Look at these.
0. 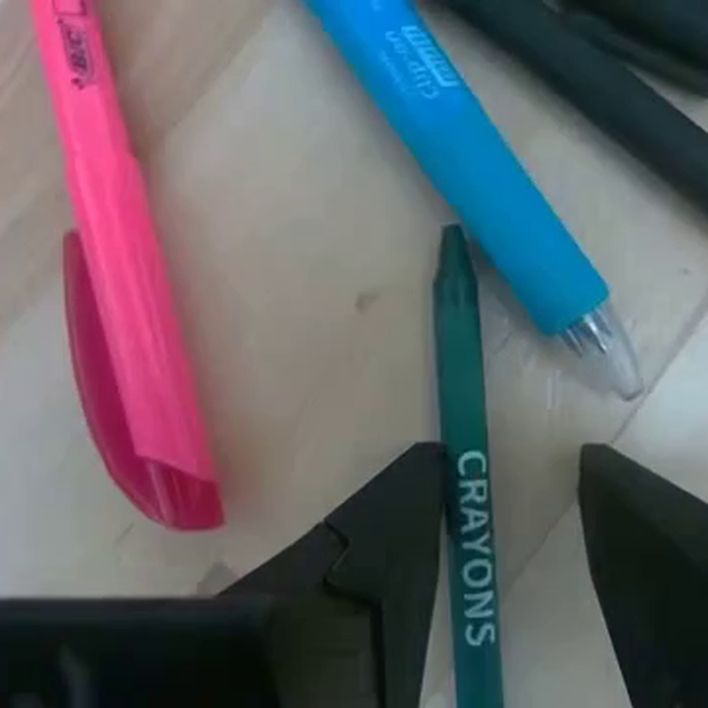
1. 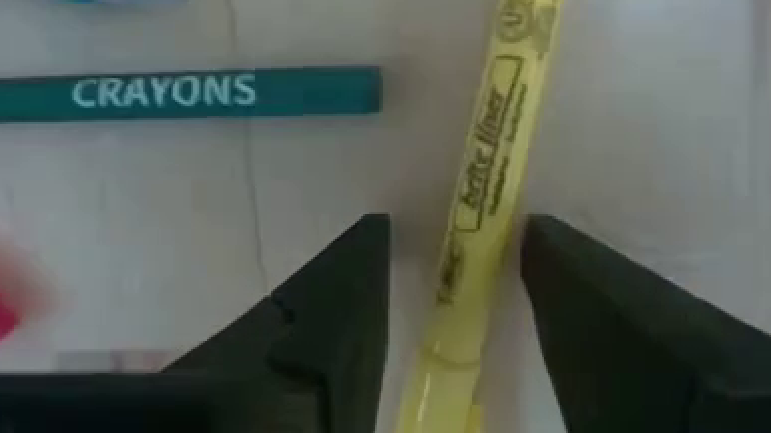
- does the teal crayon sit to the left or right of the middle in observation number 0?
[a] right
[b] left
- [a]
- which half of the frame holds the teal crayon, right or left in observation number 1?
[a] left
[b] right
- [a]
